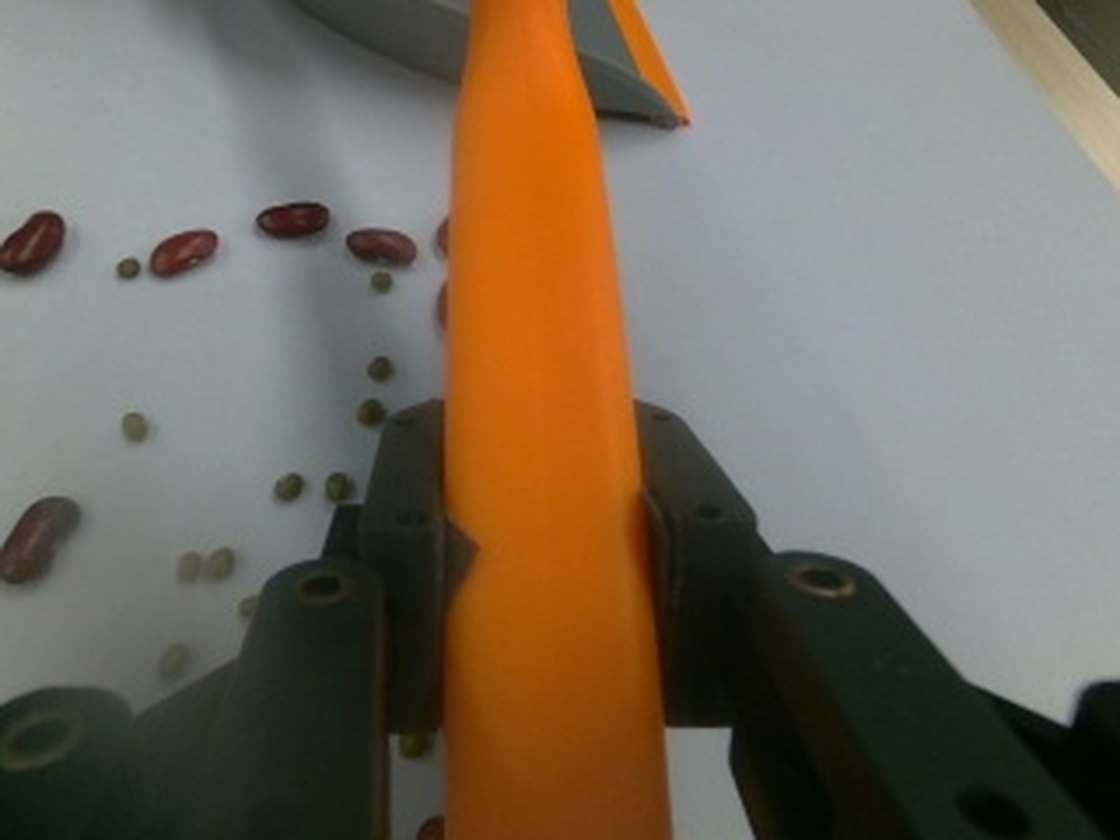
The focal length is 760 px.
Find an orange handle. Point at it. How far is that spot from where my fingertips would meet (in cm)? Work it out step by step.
Where the fingertips would meet: pixel (521, 462), depth ≈ 11.2 cm
Orange handle: pixel (558, 775), depth ≈ 6.8 cm
Forward = object depth - fingertip depth = 6.8 - 11.2 = -4.4 cm
Right of the fingertips ≈ 0.0 cm
Down from the fingertips ≈ 2.5 cm
Distance = √(forward² + right² + down²) = √((-4.4)² + 0.0² + 2.5²) = 5.1 cm
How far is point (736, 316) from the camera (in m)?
0.195
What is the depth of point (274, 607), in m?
0.067
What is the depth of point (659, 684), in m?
0.073
